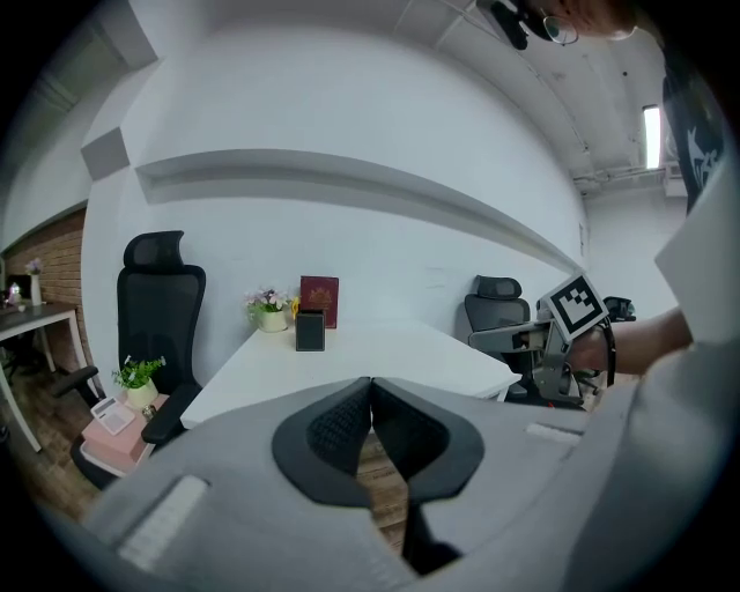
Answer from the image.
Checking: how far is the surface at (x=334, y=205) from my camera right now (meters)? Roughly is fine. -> ~0.76m
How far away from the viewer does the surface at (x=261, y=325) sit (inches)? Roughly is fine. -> ~24in
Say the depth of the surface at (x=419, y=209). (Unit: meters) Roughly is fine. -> ~0.90m
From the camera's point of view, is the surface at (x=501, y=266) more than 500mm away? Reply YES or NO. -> YES
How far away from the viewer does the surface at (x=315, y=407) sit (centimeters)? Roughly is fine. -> ~7cm
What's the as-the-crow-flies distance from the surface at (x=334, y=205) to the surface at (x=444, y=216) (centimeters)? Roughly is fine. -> ~65cm
